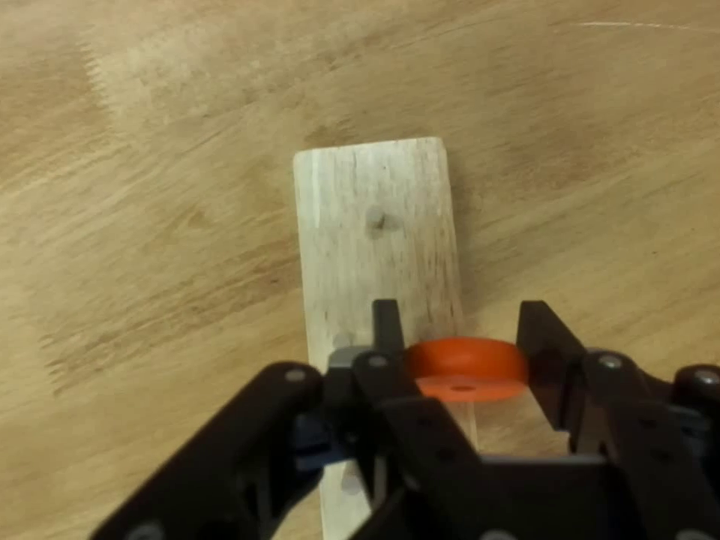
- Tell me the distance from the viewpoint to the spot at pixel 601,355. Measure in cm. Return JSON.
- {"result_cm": 12.9}
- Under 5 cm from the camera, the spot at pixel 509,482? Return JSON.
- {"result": false}
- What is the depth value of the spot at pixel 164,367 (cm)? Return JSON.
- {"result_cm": 19.9}
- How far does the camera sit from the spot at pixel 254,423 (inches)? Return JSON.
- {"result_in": 4.0}
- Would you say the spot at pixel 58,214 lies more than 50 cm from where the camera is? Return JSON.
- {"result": false}
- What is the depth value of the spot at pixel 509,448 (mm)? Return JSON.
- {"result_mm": 195}
